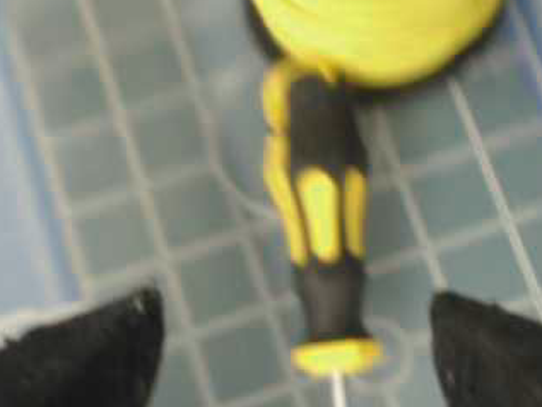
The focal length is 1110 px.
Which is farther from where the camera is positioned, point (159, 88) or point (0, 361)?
point (159, 88)

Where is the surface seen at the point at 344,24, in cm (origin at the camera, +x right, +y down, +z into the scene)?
(1.9, -4.5, 28.5)

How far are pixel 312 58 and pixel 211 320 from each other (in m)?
0.080

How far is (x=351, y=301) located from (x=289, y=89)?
2.46 inches

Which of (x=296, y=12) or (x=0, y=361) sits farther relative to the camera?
(x=296, y=12)

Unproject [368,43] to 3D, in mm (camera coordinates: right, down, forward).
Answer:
(26, -42, 295)

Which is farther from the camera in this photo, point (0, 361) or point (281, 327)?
point (281, 327)

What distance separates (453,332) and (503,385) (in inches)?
0.90

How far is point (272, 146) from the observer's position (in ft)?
1.018

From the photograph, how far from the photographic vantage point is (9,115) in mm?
344

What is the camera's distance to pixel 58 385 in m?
0.109

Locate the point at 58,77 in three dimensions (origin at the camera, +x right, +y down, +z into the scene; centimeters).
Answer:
(-6.5, -3.8, 34.5)

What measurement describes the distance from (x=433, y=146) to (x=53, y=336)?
0.688ft

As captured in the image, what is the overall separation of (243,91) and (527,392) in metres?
0.236

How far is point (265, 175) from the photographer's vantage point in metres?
0.318

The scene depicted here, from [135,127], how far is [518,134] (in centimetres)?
11.4

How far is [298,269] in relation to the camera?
0.977 ft

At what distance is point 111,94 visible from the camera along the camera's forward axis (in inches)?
13.45

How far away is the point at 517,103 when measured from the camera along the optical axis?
320 mm

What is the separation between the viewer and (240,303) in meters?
0.321

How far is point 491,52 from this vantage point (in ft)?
1.060
